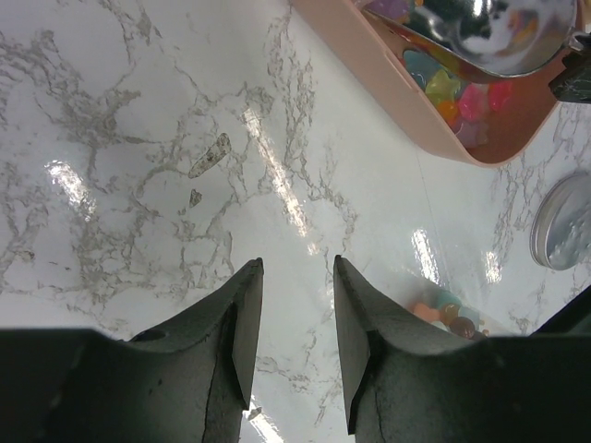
- Would you say point (143, 317) lies more than 35 centimetres from where the camera is?
[a] Yes
[b] No
- b
- Would you say point (204, 58) lies more than 30 centimetres from where the camera is?
[a] Yes
[b] No
- b
- Would you say point (12, 270) lies more than 27 centimetres from where the camera is?
[a] No
[b] Yes
- a
